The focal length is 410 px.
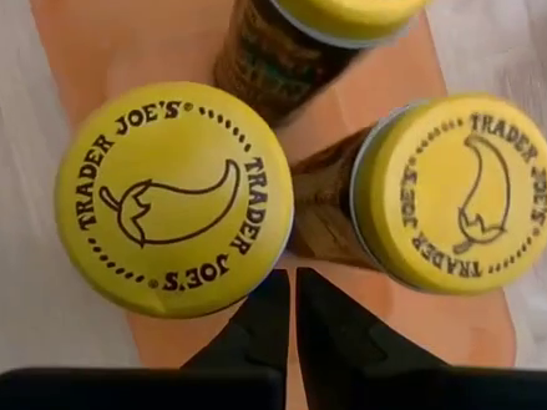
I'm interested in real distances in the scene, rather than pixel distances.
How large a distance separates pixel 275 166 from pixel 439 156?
40 millimetres

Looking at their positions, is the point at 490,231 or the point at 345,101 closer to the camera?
the point at 490,231

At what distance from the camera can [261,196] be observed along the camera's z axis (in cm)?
7.7

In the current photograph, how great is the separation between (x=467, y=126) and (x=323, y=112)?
11.7 cm

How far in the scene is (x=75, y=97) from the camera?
0.179m

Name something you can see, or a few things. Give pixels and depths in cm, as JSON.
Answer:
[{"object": "orange tray", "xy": [100, 38], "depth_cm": 18.3}]

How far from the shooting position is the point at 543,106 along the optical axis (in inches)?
9.40

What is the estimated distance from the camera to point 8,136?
171 millimetres

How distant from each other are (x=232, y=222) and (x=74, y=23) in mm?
159

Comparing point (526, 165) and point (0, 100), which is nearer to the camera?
point (526, 165)

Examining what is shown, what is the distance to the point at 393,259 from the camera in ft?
0.305

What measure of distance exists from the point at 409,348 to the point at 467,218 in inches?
1.70

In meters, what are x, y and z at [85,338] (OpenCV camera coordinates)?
(-0.085, 0.060, 0.175)

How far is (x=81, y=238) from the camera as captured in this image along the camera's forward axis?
0.235 feet

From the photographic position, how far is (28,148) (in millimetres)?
173

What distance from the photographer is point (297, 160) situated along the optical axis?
0.664 feet

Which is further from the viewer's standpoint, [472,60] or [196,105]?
[472,60]

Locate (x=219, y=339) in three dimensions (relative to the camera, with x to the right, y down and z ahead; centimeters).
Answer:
(-0.9, 2.2, 6.6)
